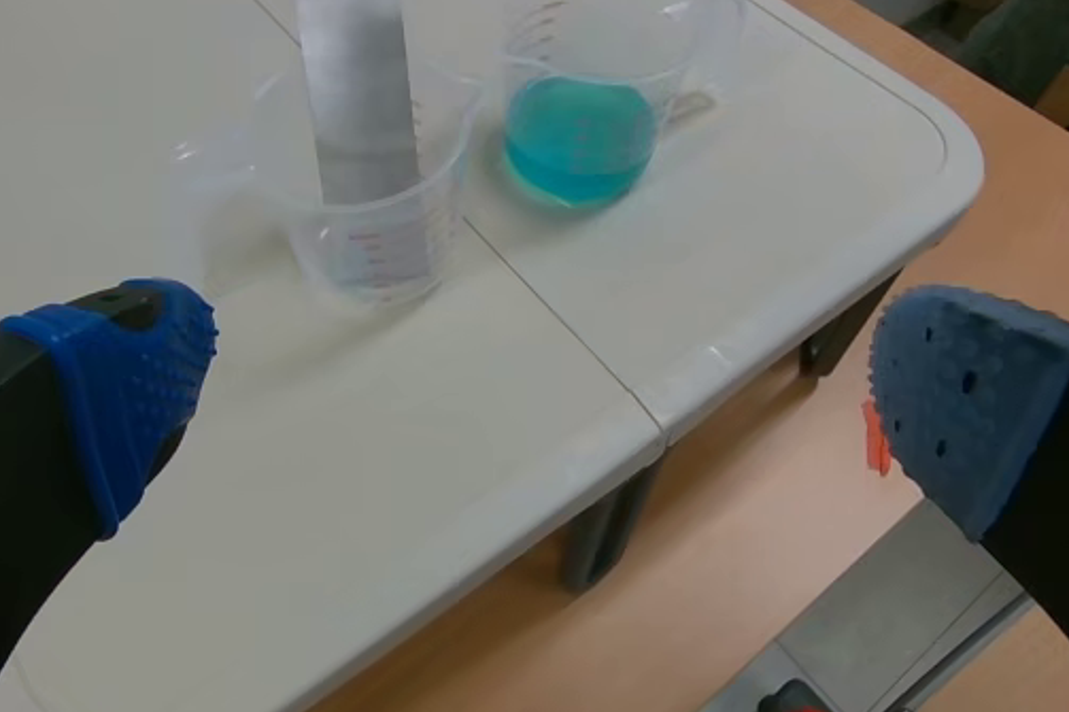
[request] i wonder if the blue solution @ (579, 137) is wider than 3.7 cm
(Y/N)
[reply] Y.
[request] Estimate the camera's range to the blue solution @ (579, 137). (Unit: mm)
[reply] 395 mm.
